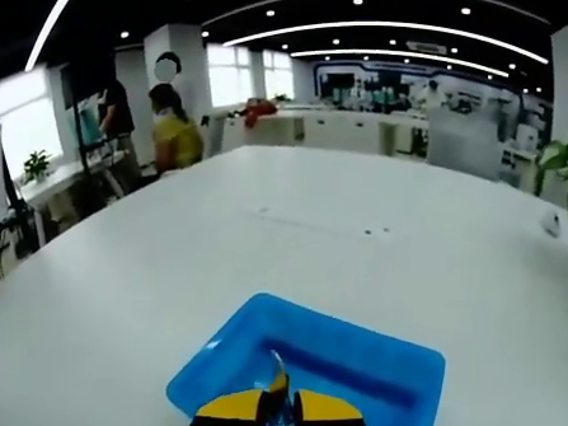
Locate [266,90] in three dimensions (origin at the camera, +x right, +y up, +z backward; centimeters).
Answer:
(-38.9, 284.9, -577.4)

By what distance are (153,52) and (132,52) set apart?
75.8 centimetres

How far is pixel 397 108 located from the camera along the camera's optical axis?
4671mm

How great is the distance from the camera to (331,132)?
101.67 inches

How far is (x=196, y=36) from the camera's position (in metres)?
3.42

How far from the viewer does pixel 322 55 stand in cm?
559.1

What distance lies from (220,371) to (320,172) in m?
0.61

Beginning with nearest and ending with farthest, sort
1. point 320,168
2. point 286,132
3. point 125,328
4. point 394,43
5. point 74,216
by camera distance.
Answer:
point 125,328 < point 320,168 < point 74,216 < point 286,132 < point 394,43

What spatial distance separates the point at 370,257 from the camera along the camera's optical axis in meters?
0.36

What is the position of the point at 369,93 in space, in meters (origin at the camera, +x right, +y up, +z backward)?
(1.678, 2.451, -4.842)

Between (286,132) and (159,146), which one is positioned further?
(286,132)

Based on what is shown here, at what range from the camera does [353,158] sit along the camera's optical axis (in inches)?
34.38

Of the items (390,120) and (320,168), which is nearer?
(320,168)

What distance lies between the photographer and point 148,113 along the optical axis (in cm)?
393.7

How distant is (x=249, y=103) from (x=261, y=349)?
3242 millimetres

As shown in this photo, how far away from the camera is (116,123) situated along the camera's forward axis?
1.98m

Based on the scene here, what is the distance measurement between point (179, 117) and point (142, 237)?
1477mm
